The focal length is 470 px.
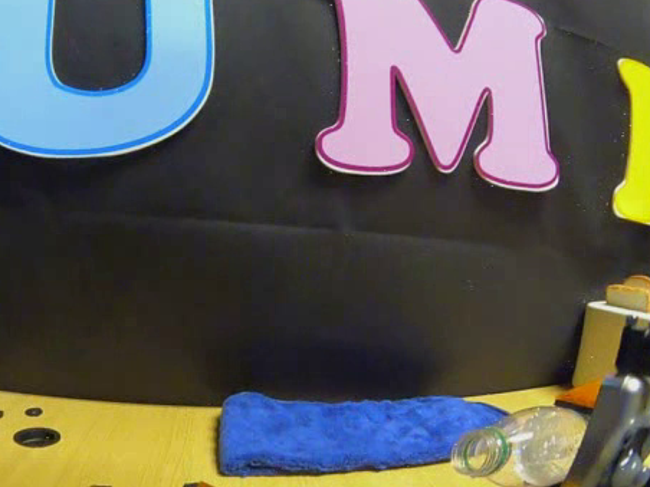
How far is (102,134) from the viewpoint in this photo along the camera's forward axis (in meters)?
0.403

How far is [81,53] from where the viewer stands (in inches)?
15.27

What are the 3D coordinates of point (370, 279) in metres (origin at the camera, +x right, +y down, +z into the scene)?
(0.054, 0.046, 0.534)

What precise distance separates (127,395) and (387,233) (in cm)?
39.6

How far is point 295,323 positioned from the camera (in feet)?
1.718

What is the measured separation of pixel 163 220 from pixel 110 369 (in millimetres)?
231

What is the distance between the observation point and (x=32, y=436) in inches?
15.03

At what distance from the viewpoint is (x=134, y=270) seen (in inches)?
18.20

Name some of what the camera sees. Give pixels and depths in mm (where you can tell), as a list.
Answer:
- bottle (519, 444)
- white box (601, 341)
- folded blue cloth (354, 431): 484 mm

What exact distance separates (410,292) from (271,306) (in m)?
0.173

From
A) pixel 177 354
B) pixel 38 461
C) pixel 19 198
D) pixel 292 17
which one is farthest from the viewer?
pixel 177 354

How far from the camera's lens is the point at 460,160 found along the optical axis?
1.770 feet

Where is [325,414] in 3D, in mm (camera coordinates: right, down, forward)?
(14, 231, 526)

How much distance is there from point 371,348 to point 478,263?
0.599 feet

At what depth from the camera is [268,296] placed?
0.508 metres

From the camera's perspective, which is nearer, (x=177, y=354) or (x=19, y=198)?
(x=19, y=198)

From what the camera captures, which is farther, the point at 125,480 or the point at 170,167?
the point at 170,167

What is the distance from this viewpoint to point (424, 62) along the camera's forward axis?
507mm
